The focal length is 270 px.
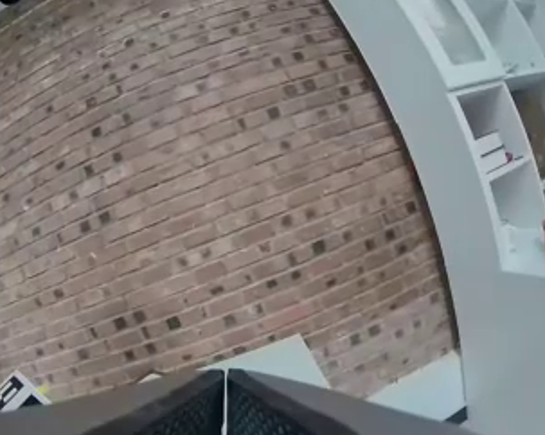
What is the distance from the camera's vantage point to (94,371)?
749 millimetres

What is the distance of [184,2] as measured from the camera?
89.3 cm

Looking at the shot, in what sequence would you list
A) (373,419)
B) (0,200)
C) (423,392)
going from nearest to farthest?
(373,419) → (0,200) → (423,392)

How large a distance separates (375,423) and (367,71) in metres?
1.158

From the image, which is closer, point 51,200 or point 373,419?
point 373,419

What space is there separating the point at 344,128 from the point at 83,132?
0.920m

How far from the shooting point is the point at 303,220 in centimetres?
89.7

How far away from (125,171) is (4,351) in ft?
2.946

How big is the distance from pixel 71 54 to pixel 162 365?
4.044 feet

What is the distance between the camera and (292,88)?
36.42 inches

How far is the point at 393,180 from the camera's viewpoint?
960mm

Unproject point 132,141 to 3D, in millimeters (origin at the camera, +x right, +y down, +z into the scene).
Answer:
(-465, -267, 829)

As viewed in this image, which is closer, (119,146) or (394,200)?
(119,146)

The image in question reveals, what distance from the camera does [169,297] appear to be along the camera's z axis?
0.813m

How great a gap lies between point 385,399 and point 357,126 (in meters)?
1.023

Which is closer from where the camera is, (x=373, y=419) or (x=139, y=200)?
(x=373, y=419)

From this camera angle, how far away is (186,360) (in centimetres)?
80.4

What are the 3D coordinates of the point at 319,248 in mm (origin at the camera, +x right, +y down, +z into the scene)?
(156, 103, 899)

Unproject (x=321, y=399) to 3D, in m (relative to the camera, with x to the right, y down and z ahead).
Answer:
(0.017, 0.059, 0.077)

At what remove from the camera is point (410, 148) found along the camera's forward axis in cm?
88.2

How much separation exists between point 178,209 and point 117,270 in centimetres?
29.3

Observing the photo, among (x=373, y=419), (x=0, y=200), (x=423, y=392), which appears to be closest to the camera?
(x=373, y=419)

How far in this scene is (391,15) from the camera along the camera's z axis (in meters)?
0.707
